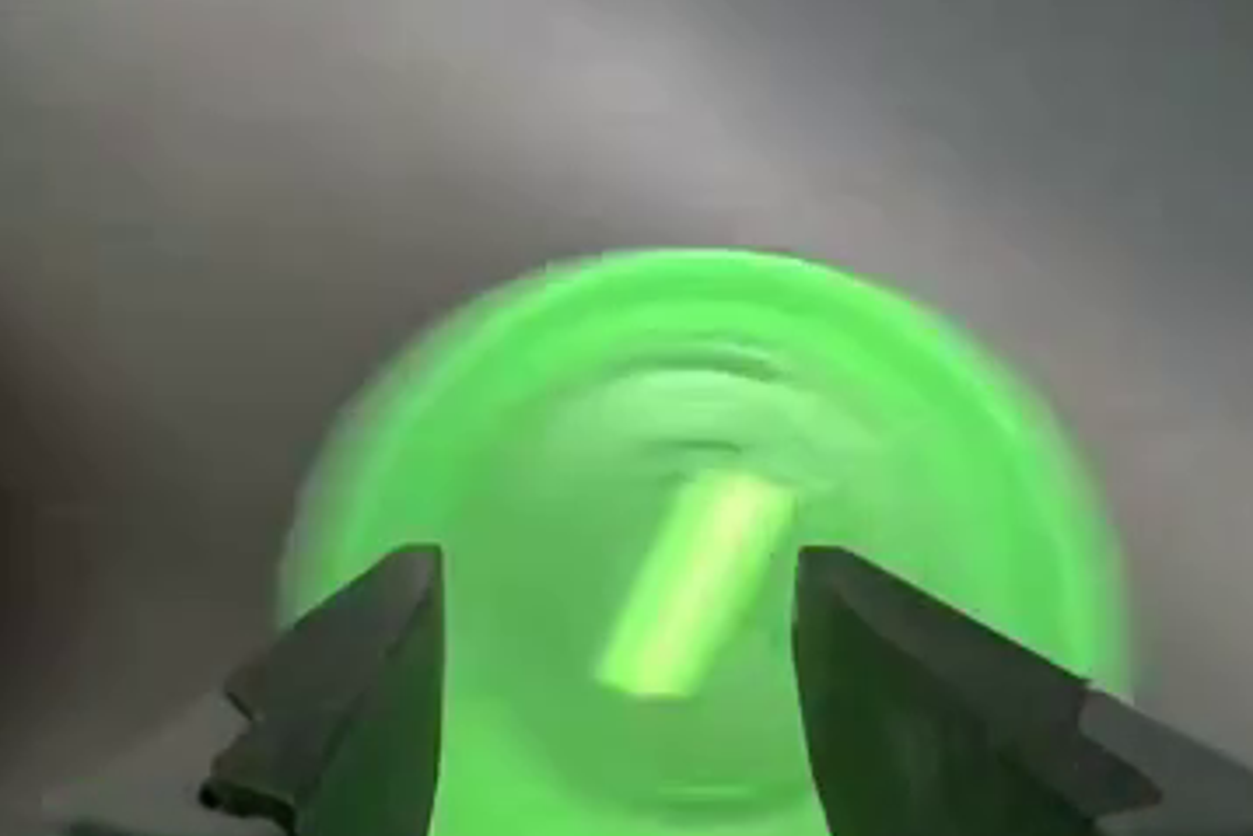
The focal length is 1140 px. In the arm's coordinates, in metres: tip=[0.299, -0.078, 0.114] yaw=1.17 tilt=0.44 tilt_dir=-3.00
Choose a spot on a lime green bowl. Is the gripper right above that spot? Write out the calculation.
Lime green bowl: pixel (680, 411)
Where the gripper would land: (685, 516)
Error right in the picture ≈ 0.000 m
Error up in the picture ≈ 0.018 m
Picture right, in the arm's axes = (cos(yaw), sin(yaw)) = (cos(1.17), sin(1.17)) = (0.390, 0.921)
Picture up, in the arm's axes = (-sin(yaw), cos(yaw)) = (-0.921, 0.390)
Move = error right × picture right + error up × picture up = 0.000 × (0.390, 0.921) + 0.018 × (-0.921, 0.390) = (-0.017, 0.007) m
New position = tip + move = (0.299, -0.078) + (-0.017, 0.007) = (0.282, -0.071) m
Length of the move = √((-0.017)² + 0.007²) = 0.018 m
Lined up (within 0.02 m)? 0.018 < 0.02, so yes
